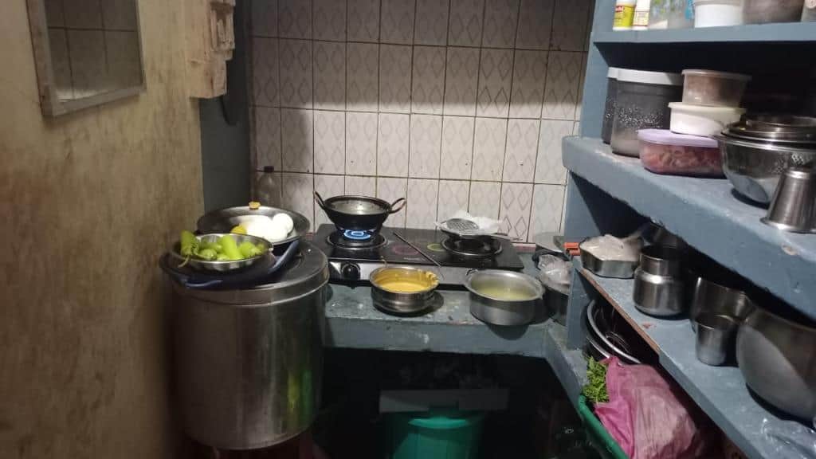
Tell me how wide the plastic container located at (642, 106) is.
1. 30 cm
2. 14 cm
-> 2.
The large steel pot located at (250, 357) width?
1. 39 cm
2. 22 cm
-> 1.
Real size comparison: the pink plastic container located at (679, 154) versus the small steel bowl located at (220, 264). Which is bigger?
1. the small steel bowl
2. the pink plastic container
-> 1.
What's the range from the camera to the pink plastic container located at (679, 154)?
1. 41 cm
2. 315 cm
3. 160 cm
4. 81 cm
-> 3.
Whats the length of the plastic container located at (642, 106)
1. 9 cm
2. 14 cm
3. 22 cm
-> 3.
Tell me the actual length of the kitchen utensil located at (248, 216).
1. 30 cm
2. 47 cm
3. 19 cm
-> 1.
